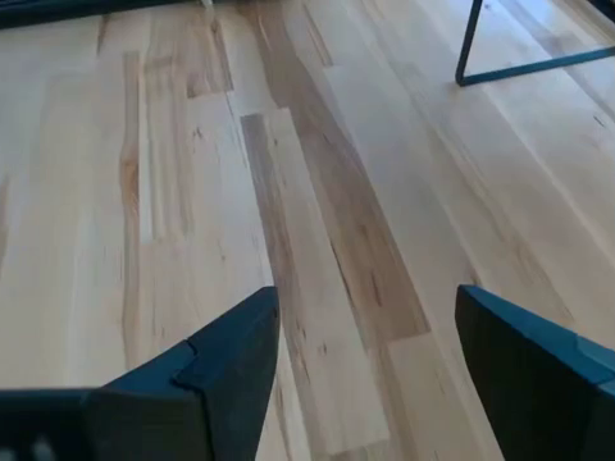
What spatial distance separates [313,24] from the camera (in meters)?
0.443

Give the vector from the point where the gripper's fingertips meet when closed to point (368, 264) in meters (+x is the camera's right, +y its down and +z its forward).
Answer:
(0.023, 0.004, 0.169)

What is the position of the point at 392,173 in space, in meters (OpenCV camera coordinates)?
(0.067, -0.044, 0.320)

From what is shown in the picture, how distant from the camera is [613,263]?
0.863ft

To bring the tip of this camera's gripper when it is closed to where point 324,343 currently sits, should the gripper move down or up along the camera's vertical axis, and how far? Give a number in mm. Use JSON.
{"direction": "down", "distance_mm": 49}

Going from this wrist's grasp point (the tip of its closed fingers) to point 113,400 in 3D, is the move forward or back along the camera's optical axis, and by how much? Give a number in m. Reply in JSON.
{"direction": "back", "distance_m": 0.069}

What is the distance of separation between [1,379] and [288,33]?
0.381 m

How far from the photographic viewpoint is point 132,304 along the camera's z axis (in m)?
0.275

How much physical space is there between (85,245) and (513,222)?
0.304 meters

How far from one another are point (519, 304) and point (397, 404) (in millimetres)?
101

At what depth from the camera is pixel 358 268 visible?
0.277 metres

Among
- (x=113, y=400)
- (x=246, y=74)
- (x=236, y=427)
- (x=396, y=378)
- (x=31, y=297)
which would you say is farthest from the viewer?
(x=246, y=74)

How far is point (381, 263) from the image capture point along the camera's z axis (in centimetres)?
27.7

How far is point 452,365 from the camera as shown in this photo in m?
0.237

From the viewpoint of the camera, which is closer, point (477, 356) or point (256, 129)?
point (477, 356)

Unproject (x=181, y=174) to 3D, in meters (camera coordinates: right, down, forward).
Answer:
(-0.099, -0.044, 0.335)

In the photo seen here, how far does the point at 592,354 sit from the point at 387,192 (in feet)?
0.820

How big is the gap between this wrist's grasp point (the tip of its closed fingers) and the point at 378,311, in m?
0.156

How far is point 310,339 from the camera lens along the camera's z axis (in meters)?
0.252

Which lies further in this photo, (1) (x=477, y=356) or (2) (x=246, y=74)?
(2) (x=246, y=74)

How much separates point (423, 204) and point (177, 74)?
27.0cm

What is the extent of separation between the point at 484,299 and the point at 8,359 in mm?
284

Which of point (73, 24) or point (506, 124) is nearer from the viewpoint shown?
point (506, 124)

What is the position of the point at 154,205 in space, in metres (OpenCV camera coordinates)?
(-0.114, -0.019, 0.320)

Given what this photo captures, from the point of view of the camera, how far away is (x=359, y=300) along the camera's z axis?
26.4 cm

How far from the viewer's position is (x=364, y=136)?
345 millimetres

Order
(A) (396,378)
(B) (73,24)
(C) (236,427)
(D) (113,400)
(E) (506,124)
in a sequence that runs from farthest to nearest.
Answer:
(B) (73,24) → (E) (506,124) → (A) (396,378) → (C) (236,427) → (D) (113,400)
